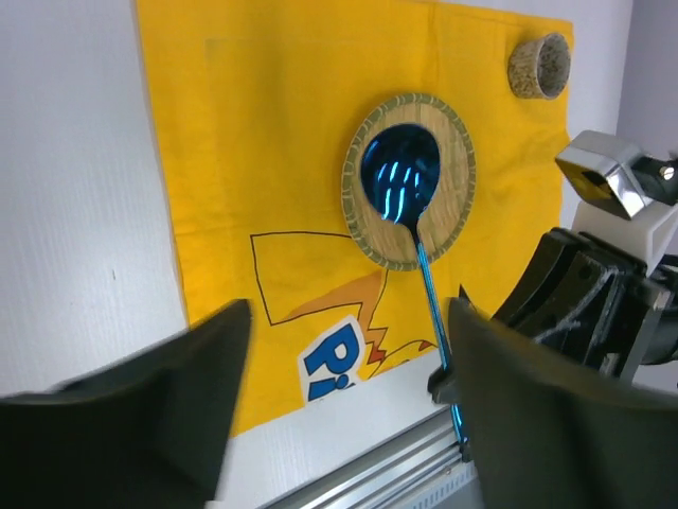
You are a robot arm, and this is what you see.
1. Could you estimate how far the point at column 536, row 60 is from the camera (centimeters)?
47.0 cm.
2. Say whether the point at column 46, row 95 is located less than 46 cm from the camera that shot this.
Yes.
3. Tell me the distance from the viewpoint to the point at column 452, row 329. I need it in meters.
Approximately 0.139 m.
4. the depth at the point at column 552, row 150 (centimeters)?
That's 57.4 cm.
